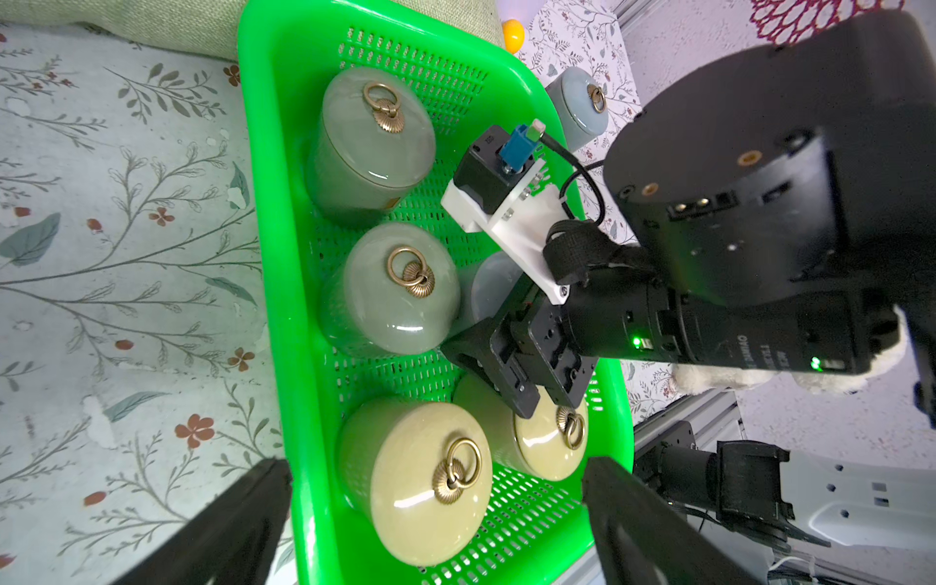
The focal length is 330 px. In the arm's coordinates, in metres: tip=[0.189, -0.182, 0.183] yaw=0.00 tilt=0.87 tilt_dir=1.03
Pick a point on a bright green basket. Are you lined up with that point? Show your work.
Bright green basket: pixel (303, 39)
Spot straight below the gripper: (321, 417)
Gap right in the picture ≈ -0.045 m
Gap up in the picture ≈ 0.219 m
Picture right, in the arm's axes = (cos(yaw), sin(yaw)) = (cos(0.00), sin(0.00)) = (1.000, 0.000)
Picture up, in the arm's axes = (-sin(yaw), cos(yaw)) = (0.000, 1.000)
Move = gap right × picture right + gap up × picture up = -0.045 × (1.000, 0.000) + 0.219 × (0.000, 1.000) = (-0.045, 0.219) m
New position = tip + move = (0.189, -0.182) + (-0.045, 0.219) = (0.144, 0.037) m
Length of the move = √((-0.045)² + 0.219²) = 0.224 m
Lined up (within 0.02 m)? 0.224 ≥ 0.02, so no
